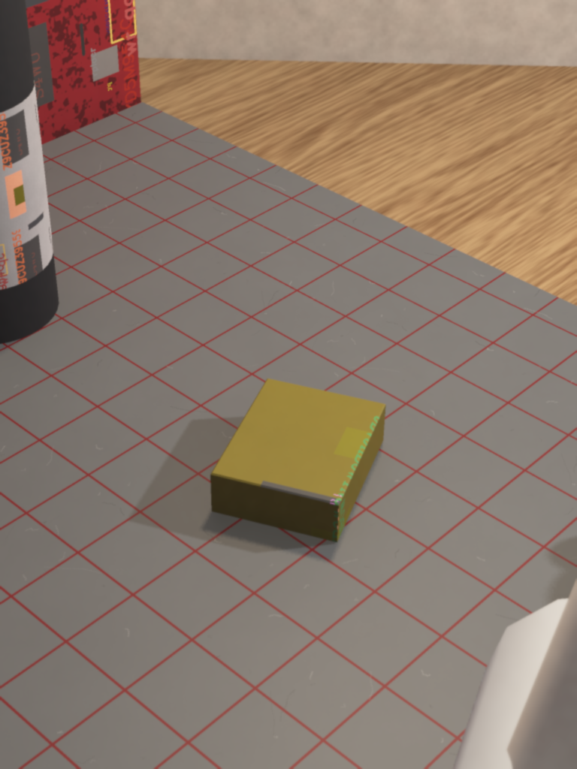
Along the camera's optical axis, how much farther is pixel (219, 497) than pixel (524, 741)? 0.342 m
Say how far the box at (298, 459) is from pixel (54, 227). 0.333 m
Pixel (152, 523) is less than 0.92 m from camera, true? yes
